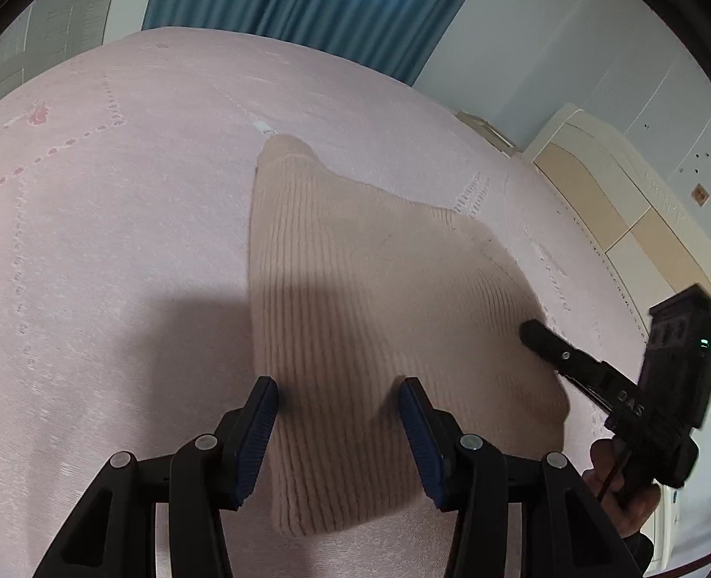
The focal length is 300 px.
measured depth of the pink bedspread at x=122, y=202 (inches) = 7.9
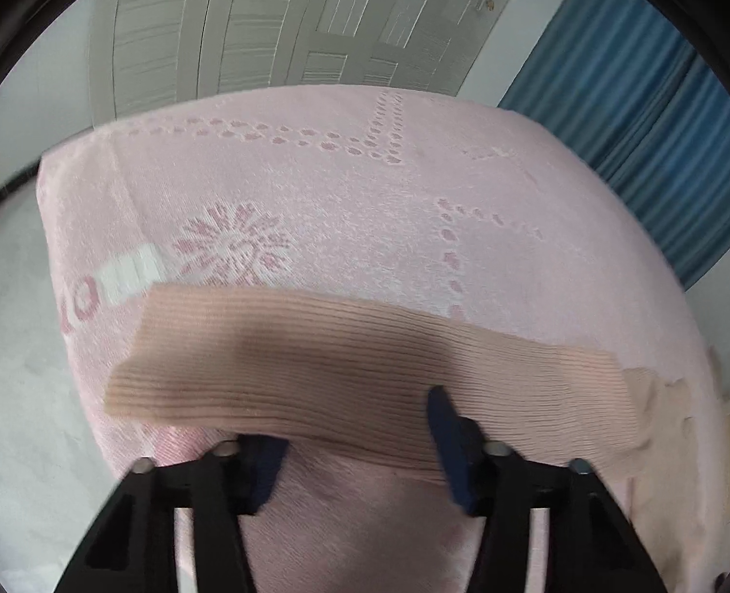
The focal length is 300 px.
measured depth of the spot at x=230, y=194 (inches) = 7.5
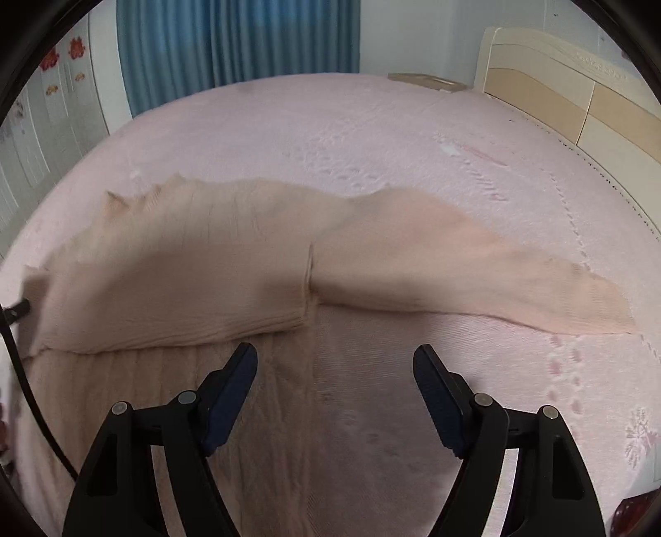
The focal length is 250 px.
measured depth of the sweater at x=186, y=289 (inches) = 6.1
